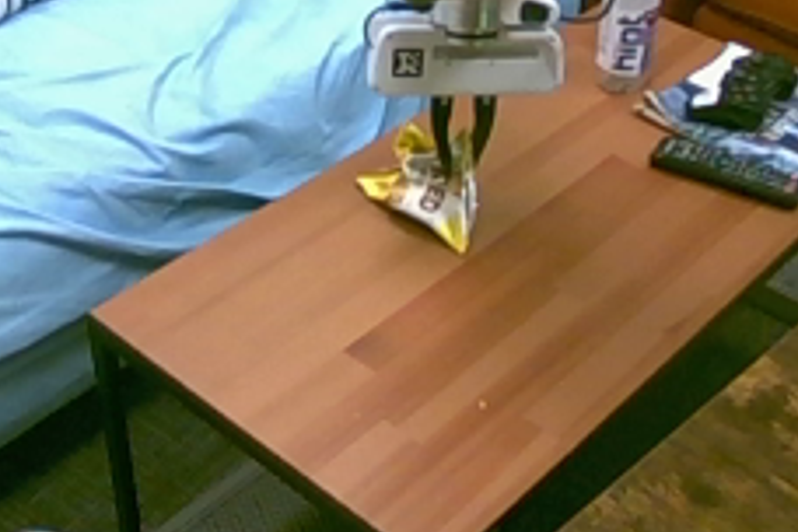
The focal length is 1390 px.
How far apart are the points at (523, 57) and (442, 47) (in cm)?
8.4
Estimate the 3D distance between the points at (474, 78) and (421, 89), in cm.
5.5
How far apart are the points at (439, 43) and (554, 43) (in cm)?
11.7
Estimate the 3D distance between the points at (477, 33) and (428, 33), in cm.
4.9
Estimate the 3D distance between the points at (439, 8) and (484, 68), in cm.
8.4
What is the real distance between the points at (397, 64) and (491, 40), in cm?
9.8
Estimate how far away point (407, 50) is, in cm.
139.4
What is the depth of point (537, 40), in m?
1.405
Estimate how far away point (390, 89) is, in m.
1.405
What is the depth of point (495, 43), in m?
1.404
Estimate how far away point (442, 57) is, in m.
1.401
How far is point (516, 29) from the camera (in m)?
1.387
